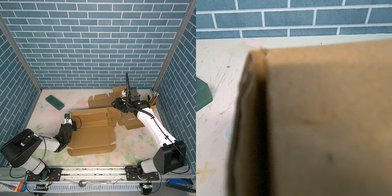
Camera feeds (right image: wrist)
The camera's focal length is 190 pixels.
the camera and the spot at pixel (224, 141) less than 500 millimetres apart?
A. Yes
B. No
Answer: A
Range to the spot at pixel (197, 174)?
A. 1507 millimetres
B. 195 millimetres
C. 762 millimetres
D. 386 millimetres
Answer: B
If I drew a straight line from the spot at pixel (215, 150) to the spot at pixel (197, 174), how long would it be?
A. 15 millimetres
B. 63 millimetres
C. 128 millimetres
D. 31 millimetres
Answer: D
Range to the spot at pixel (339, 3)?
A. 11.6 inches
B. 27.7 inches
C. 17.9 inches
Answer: C
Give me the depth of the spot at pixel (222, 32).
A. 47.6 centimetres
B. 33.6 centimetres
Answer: A
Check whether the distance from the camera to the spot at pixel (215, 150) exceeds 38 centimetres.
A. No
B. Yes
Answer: A
